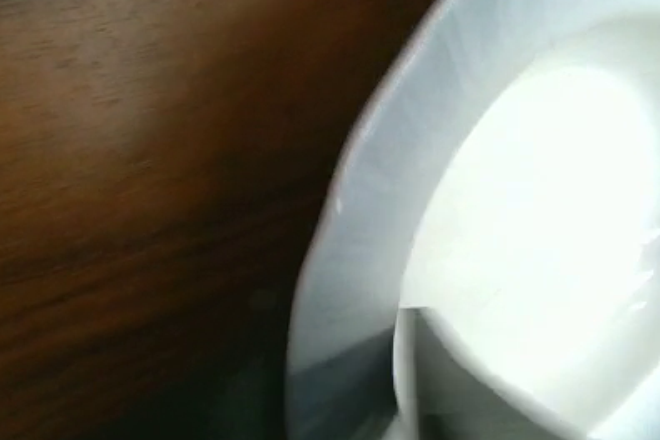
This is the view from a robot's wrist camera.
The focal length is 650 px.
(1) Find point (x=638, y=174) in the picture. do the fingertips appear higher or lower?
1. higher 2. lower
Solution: 2
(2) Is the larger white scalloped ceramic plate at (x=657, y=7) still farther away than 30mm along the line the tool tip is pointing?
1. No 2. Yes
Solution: 2
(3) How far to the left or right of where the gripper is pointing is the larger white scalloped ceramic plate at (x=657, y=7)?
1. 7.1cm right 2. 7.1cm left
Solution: 1
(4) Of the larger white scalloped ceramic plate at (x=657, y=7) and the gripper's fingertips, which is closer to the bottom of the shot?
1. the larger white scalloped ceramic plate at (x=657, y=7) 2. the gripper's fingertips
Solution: 2
